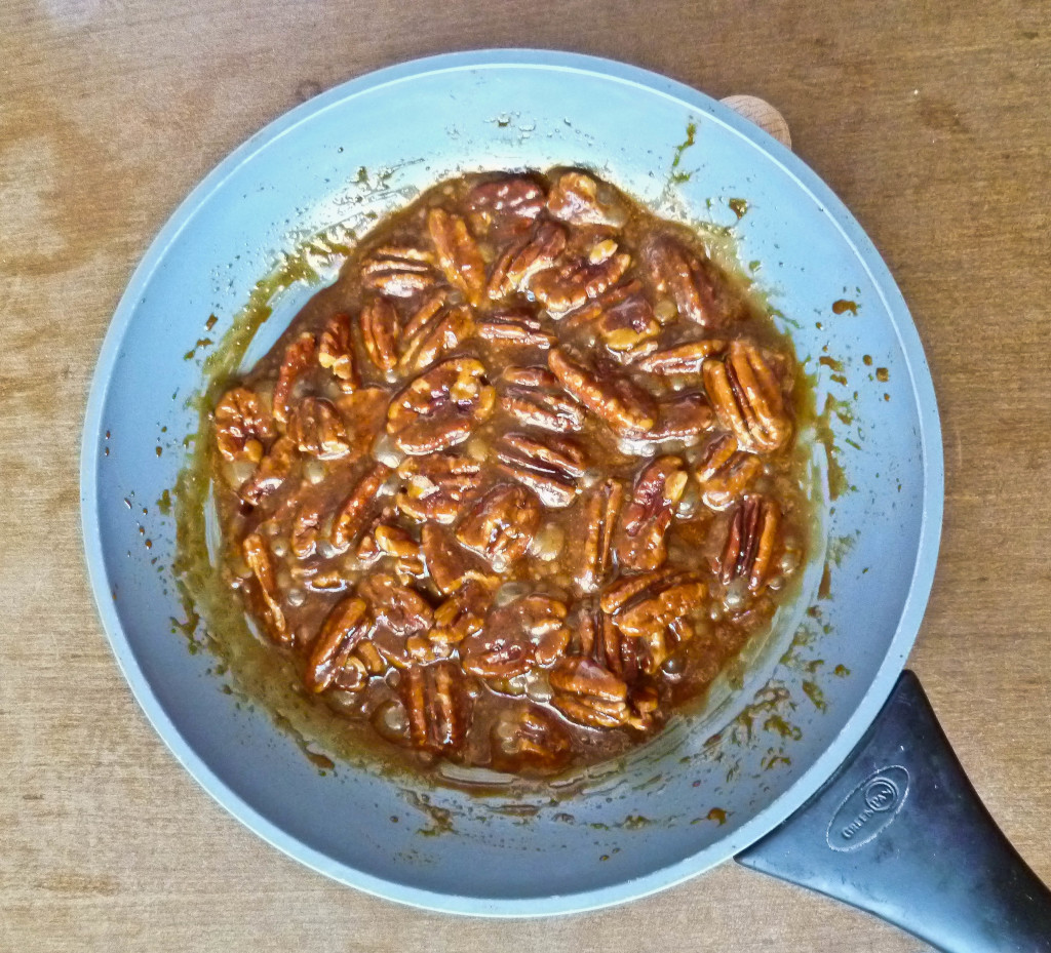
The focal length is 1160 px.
- How far is the pan rim at (874, 686) to the pecan half at (651, 514), in m? Answer in a sentence.
- A straight line from the pan rim at (874, 686) to the pecan half at (651, 514) would be 0.070 m long.
- Can you tell how far the pecan half at (651, 514) is from the camera, in m? Answer in a sentence.
- Relative to the camera, the pecan half at (651, 514) sits at a depth of 0.305 m.
- Range to the pan rim at (874, 686), in m? Answer in a sentence.
- The range from the camera to the pan rim at (874, 686) is 0.280 m.
- Roughly how far is point (522, 605) from point (287, 71) in the actual scene, in m? Tell me briefly.
- Straight-line distance, point (522, 605) to point (287, 71): 0.163 m.
- Find the distance between point (522, 605) and the camera. I need it in m. Answer in a sentence.
- The depth of point (522, 605) is 0.306 m.
